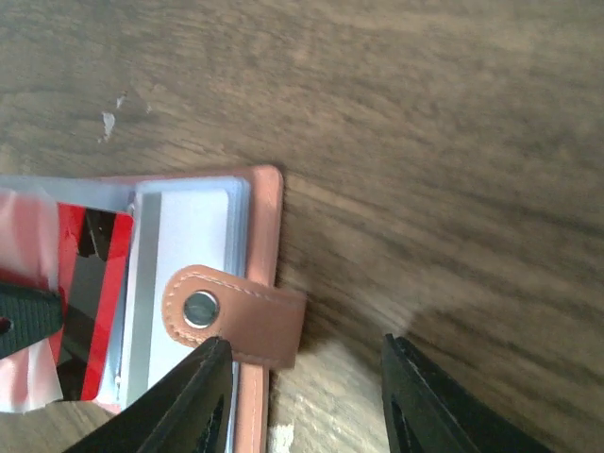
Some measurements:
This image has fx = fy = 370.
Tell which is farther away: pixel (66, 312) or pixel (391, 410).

Pixel (66, 312)

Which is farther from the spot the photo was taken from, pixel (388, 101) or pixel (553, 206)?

Pixel (388, 101)

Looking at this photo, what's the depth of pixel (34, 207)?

0.132 meters

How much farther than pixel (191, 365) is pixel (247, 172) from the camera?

0.055 meters

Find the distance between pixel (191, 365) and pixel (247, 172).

0.073 meters

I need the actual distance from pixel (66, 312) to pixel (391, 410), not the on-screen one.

0.125 meters

